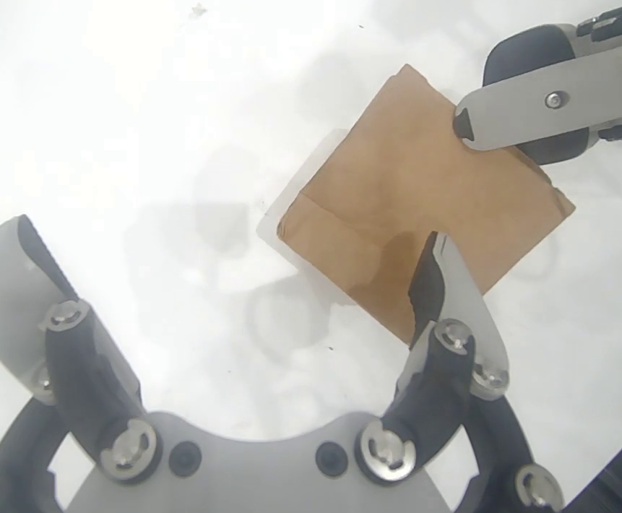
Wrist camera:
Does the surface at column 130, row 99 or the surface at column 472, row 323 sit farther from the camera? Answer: The surface at column 130, row 99.
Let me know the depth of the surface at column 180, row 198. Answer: 21.1 cm.
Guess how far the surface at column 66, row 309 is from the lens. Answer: 7.9 cm.
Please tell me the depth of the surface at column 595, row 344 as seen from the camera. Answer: 25.2 cm.
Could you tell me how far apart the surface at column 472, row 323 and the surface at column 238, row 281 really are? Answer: 15.0 cm.
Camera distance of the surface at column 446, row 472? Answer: 24.7 cm.
